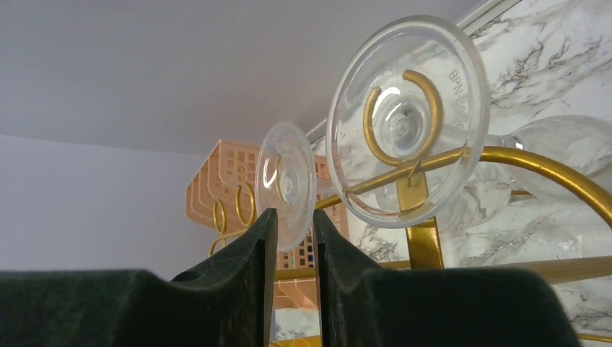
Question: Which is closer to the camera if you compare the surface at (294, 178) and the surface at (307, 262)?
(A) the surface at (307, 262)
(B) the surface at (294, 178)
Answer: B

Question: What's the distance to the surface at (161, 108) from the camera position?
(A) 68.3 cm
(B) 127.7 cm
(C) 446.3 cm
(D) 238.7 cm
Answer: A

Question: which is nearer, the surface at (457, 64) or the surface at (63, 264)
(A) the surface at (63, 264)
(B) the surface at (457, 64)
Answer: B

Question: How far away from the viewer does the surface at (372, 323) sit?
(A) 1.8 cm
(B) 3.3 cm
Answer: B

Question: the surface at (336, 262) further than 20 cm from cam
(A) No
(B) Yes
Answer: A

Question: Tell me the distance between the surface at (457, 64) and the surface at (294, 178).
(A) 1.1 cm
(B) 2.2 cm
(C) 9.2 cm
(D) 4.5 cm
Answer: C

